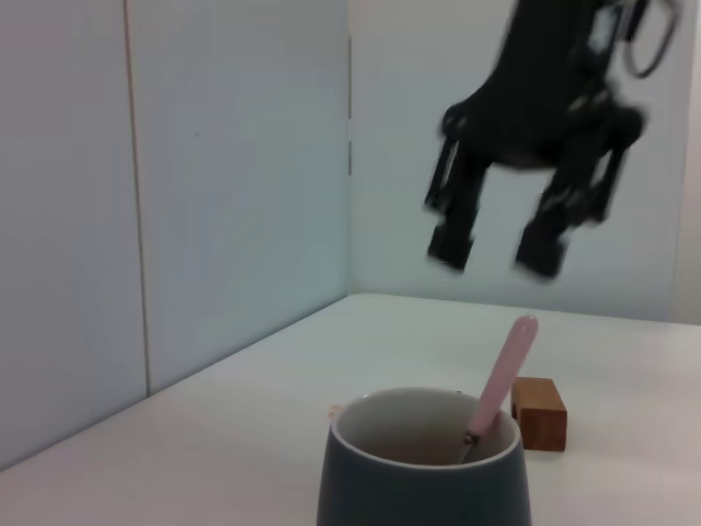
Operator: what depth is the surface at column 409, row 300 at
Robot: about 84.5 cm
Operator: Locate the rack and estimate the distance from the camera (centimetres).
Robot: rack not visible
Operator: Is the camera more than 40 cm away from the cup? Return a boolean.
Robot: false
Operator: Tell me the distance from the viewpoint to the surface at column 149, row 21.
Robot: about 50.7 cm
